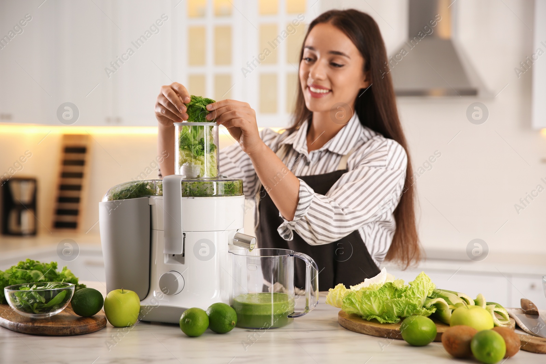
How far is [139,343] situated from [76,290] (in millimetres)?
288

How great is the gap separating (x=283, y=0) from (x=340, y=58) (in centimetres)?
122

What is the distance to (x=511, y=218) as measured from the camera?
2.53 m

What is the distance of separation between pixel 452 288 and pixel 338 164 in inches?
41.8

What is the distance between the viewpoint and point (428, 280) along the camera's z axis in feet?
2.95

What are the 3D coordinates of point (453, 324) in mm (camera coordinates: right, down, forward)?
(314, 248, 836)

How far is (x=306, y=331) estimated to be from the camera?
2.91 feet

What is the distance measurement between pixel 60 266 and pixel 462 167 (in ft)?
7.74

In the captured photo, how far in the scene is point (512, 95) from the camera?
2492mm

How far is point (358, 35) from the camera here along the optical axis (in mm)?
1466

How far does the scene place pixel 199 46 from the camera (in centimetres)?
265

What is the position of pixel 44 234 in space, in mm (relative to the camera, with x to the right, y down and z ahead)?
(-1458, 333, 3076)

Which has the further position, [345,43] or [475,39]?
[475,39]

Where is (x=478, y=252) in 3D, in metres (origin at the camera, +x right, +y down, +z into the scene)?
(1.07, 0.36, 2.50)

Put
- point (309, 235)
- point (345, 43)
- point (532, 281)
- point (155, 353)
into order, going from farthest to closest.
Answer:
point (532, 281) → point (345, 43) → point (309, 235) → point (155, 353)

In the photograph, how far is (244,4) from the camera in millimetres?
2553

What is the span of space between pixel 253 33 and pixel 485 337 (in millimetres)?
2149

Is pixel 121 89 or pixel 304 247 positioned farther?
pixel 121 89

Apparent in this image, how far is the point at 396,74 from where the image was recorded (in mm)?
2479

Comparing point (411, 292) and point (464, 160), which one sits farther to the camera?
point (464, 160)

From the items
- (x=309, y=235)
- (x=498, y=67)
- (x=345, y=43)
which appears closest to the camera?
(x=309, y=235)

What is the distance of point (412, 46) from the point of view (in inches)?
97.8

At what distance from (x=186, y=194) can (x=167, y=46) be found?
6.47ft
